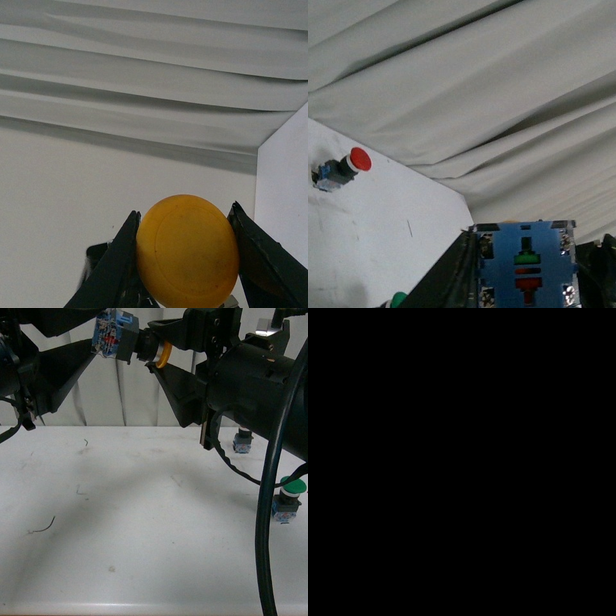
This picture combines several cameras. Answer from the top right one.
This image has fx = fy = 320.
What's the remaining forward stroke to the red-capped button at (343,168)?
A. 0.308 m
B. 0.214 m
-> A
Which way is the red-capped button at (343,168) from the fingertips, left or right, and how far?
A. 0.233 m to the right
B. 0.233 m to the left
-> B
